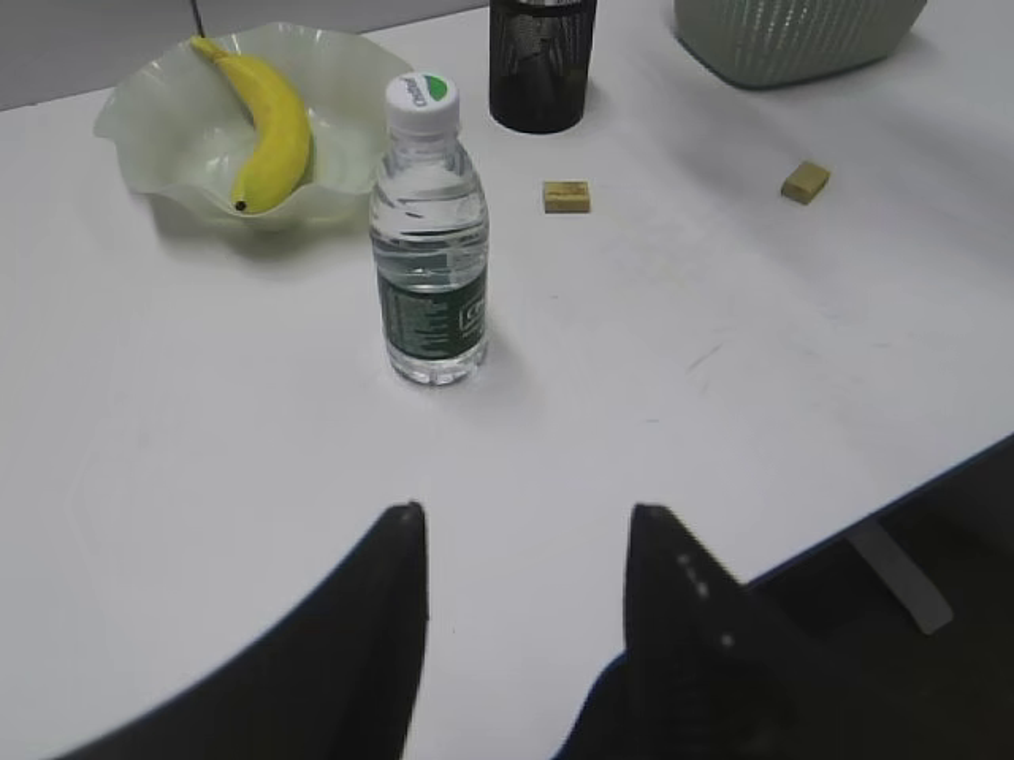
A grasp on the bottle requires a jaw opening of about 57 mm.
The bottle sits 367 mm from the camera.
